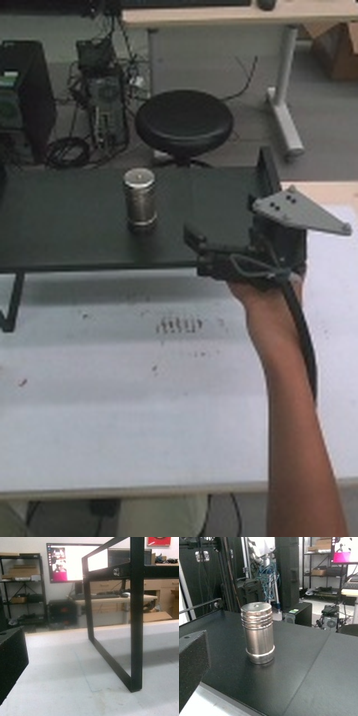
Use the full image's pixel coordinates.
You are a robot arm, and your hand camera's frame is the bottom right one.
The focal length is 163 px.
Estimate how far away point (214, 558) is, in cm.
192.1
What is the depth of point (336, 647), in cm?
25.5
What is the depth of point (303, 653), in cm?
24.8
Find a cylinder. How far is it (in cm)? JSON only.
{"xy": [259, 633], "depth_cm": 20.9}
